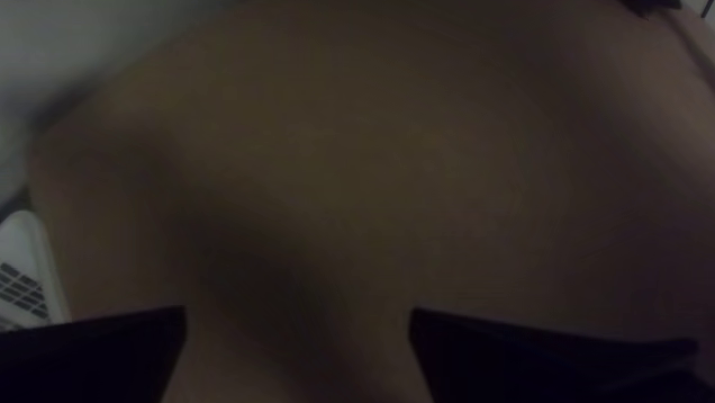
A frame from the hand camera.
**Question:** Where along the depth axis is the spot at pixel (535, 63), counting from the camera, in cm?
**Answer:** Its depth is about 42.0cm.

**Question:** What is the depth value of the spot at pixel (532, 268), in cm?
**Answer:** I'd estimate 31.5cm.

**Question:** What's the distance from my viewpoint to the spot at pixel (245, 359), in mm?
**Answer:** The depth is 287mm.

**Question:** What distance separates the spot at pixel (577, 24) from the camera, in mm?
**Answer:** The camera is 460mm from the spot at pixel (577, 24).

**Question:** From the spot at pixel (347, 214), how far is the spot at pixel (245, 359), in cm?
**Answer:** Just about 15.2cm.

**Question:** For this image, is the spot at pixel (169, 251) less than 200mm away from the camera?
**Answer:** No

